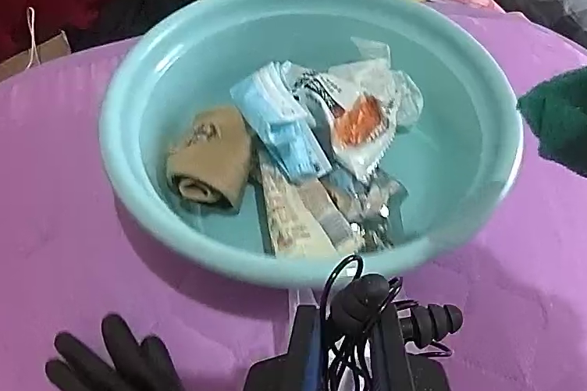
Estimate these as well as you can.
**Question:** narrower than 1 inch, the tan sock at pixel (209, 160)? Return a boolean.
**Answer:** False

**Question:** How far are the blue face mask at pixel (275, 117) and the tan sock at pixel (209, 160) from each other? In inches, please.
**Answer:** 2.1 inches

